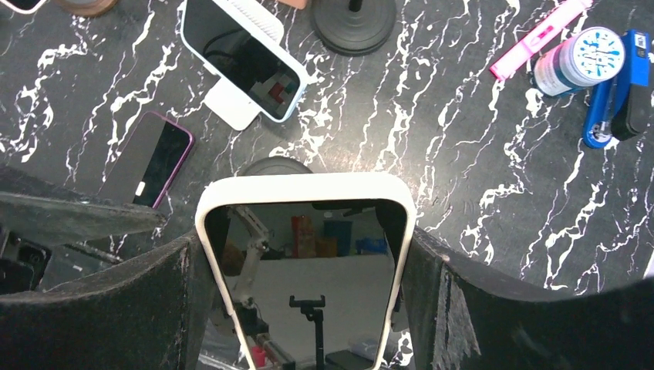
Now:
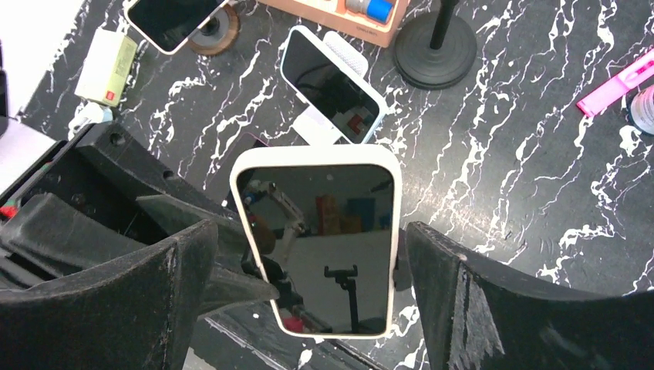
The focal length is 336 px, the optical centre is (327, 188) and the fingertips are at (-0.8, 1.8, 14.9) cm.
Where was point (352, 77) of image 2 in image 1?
[268, 44]
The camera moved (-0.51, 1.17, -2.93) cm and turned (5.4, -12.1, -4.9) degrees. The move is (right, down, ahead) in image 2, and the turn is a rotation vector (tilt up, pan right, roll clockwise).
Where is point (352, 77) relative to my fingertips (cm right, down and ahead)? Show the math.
Match in image 1: (268, 44)
Lens distortion: small
Corrected for the turn = (268, 44) rotated by (-5.4, 12.1, 4.9) degrees = (351, 80)
Disparity in y = 80 - 77 = 3 px, too small to triangulate
Depth by eye ≈ 36.5 cm
Right of the camera = (x - centre x) · depth / focal length = (352 - 327) · 36.5 / 336 = 2.7 cm
Down from the camera = (y - centre y) · depth / focal length = (77 - 188) · 36.5 / 336 = -12.1 cm
From the fingertips = (right, down, depth) - fingertips = (2.7, -12.1, 36.5) - (-0.8, 1.8, 14.9) = (3.5, -13.9, 21.6) cm
Would closing now pinch that exact spot? no
